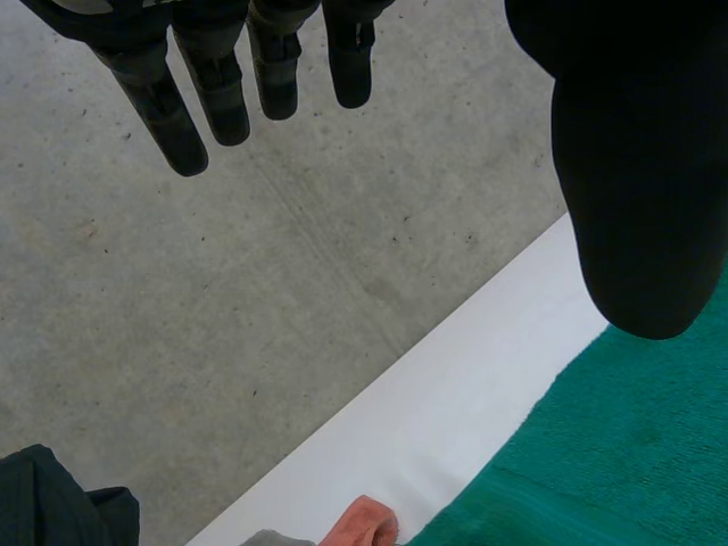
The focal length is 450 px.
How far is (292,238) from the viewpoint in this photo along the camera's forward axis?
66.4 cm

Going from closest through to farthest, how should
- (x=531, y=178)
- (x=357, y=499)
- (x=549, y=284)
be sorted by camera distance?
(x=357, y=499) → (x=549, y=284) → (x=531, y=178)

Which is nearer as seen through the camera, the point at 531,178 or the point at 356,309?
the point at 356,309

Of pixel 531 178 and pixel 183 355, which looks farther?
pixel 531 178

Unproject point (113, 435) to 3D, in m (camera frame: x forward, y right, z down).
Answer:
(0.574, -0.327, 0.205)

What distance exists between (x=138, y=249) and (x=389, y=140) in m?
0.41

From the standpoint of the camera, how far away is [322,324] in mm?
667

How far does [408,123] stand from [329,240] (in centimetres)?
24.1

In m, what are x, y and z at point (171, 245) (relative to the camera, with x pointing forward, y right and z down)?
(0.612, -0.267, -0.044)

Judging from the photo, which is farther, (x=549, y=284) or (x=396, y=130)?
(x=396, y=130)

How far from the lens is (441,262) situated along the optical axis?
0.73m

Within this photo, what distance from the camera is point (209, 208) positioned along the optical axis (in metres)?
0.63

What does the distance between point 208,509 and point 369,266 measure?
40.8cm

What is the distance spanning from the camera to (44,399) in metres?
0.56

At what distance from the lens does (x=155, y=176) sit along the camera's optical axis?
0.61 meters

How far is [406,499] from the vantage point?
36.1 centimetres

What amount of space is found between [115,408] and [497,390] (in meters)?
0.48

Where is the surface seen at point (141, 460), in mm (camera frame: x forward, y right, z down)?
(582, -294, 241)

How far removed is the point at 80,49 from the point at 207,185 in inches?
9.54

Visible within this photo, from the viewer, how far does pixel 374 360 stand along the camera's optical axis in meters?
0.69

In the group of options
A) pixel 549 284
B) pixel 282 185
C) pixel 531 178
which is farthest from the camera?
pixel 531 178

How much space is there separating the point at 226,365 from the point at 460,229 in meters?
0.43

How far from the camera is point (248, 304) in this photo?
638mm
